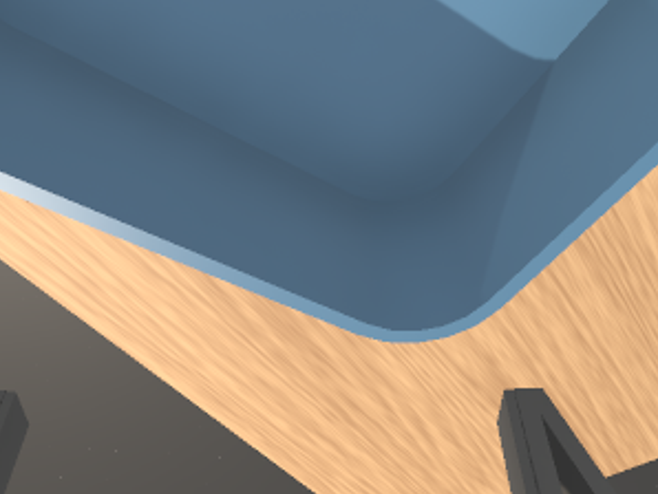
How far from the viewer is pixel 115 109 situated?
265mm

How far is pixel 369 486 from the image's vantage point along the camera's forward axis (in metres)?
0.47

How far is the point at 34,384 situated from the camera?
1.59 m

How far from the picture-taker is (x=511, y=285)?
254 millimetres
